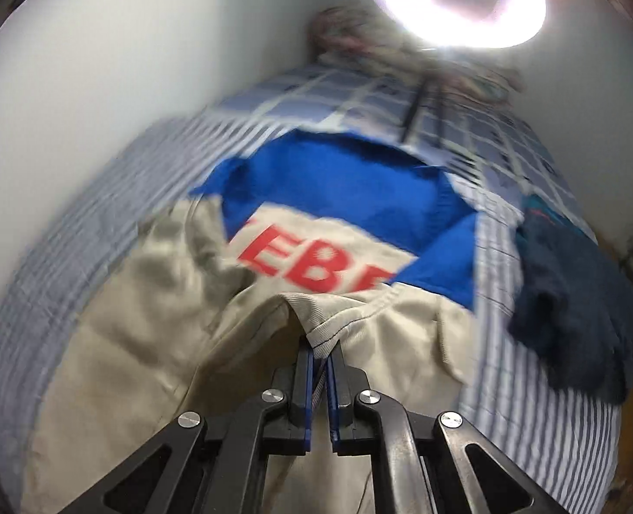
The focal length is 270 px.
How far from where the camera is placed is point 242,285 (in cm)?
20.5

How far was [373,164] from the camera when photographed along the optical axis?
36.0 centimetres

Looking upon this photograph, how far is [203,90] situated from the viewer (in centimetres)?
49.9

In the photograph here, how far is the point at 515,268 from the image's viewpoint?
11.62 inches

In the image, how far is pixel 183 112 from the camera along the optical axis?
480 millimetres

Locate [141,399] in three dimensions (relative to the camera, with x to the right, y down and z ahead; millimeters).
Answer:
(-133, 107, 150)

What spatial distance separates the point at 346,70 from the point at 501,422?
104.9cm

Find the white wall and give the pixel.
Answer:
[94,101]

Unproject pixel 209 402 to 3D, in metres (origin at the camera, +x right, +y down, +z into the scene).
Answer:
(-0.069, 0.093, 0.144)

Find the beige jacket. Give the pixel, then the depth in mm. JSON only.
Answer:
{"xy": [146, 318], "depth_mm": 180}

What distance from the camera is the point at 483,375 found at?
8.13 inches

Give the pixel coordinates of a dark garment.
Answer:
(573, 305)

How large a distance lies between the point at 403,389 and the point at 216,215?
21.7 cm

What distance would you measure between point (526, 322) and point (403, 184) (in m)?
0.24

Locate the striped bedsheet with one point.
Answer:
(525, 405)

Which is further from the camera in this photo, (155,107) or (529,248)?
(155,107)

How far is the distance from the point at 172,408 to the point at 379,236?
0.26 metres

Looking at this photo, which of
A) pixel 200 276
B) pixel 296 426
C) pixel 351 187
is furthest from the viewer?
pixel 351 187

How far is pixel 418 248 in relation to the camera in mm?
281

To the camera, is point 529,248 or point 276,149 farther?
point 276,149

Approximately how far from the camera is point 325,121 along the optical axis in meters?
0.48
